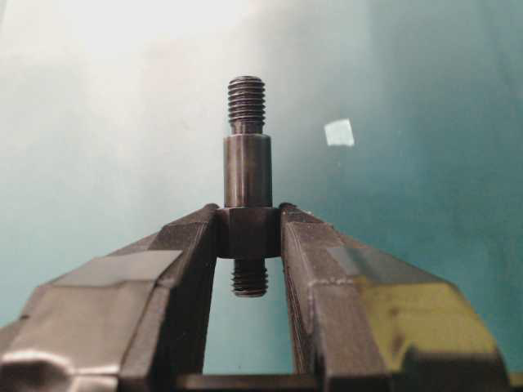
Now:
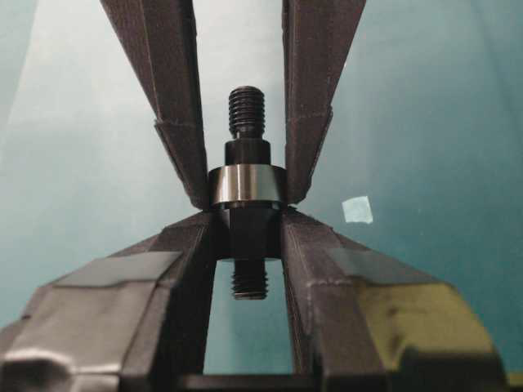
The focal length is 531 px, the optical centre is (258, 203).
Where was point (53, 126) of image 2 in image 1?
[38, 58]
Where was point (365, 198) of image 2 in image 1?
[346, 120]
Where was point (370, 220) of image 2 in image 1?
[351, 142]
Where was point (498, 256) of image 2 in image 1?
[473, 173]
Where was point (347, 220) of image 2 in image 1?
[329, 142]
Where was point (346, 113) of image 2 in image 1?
[329, 39]
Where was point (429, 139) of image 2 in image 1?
[410, 63]
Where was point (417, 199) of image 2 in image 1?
[397, 121]
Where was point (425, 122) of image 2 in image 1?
[406, 46]
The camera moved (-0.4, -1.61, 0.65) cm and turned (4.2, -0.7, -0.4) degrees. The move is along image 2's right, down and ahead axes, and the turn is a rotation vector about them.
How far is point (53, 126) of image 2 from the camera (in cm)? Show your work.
In image 1: (38, 58)
Lens distortion: small
With the camera's turn undone = (38, 58) rotated by (-4.2, 0.7, 0.4) degrees = (50, 98)
Disparity in y = 98 - 126 = -28 px
Pixels from centre = 98 - 203 = -105 px
Depth = (focal length * move down - pixels from centre * move ahead) / disparity = (531 * (-1.61) - (-105) * 0.65) / (-28) = (-854.91 - (-68.25)) / (-28) = -786.66 / (-28) = 28.1 cm
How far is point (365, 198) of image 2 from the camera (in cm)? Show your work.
In image 1: (346, 120)
Lens distortion: small
With the camera's turn undone = (346, 120) rotated by (-4.2, 0.7, 0.4) degrees = (352, 160)
Disparity in y = 160 - 198 = -38 px
Pixels from centre = 160 - 203 = -43 px
Depth = (focal length * move down - pixels from centre * move ahead) / disparity = (531 * (-1.61) - (-43) * 0.65) / (-38) = (-854.91 - (-27.95)) / (-38) = -826.96 / (-38) = 21.8 cm
